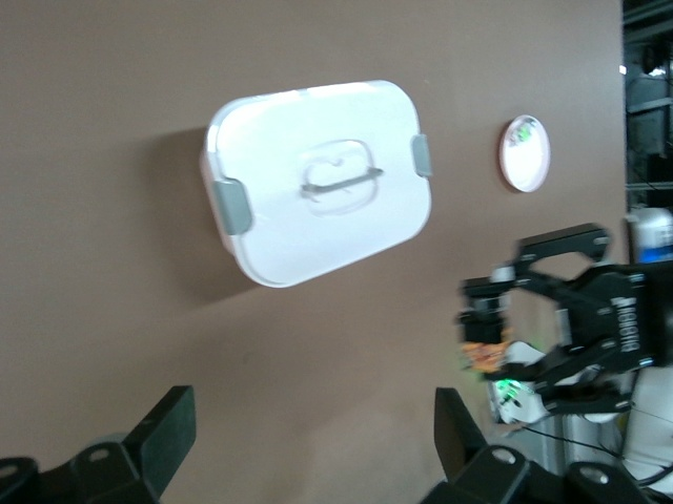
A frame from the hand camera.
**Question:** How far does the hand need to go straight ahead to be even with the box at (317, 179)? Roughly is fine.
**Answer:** about 0.38 m

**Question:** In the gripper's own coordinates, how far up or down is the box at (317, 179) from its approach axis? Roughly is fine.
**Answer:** up: 0.13 m

